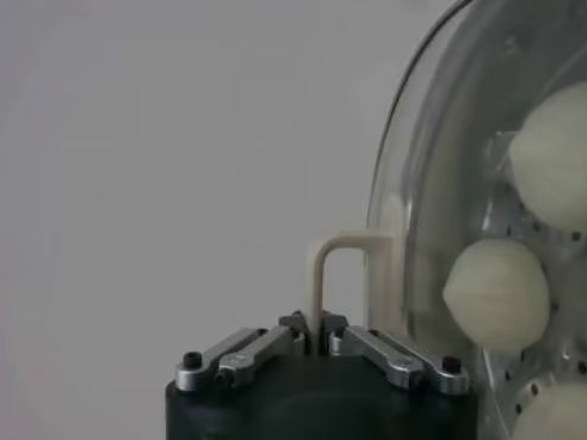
spatial distance the surface at (246, 270) to the surface at (63, 103): 0.32 meters
the surface at (40, 321) to the surface at (97, 22) dist: 0.40 meters
depth of the surface at (246, 270): 0.54 meters
d(the surface at (154, 396), the surface at (586, 159)): 0.56 meters
deeper of the surface at (40, 321) and the surface at (586, 159): the surface at (40, 321)
deeper object, the surface at (97, 22) vs the surface at (575, 93): the surface at (97, 22)
viewer distance to the surface at (63, 103): 0.51 meters
the surface at (154, 396) range from camera: 0.54 meters
